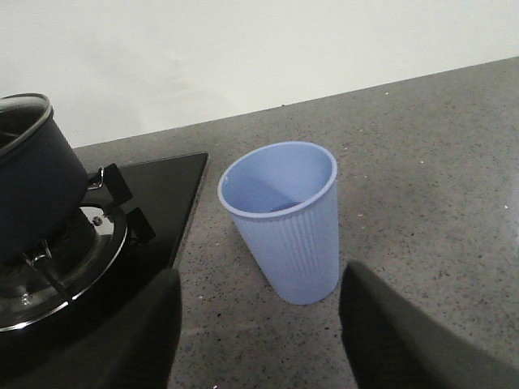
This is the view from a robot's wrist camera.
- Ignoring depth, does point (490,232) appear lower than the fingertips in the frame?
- no
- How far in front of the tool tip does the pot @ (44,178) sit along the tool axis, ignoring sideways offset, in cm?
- 22.1cm
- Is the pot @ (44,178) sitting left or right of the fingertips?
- left
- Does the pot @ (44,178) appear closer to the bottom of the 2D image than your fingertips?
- no
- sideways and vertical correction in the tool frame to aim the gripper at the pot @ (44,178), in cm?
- 18.1cm left, then 4.1cm down
